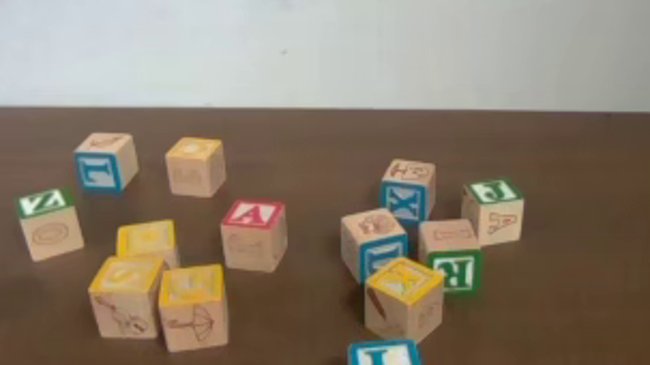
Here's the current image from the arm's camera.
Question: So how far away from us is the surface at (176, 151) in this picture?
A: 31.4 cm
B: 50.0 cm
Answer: B

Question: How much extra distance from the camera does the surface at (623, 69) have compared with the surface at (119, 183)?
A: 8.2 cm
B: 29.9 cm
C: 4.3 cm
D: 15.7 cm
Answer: A

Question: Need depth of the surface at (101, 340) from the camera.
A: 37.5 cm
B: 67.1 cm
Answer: A

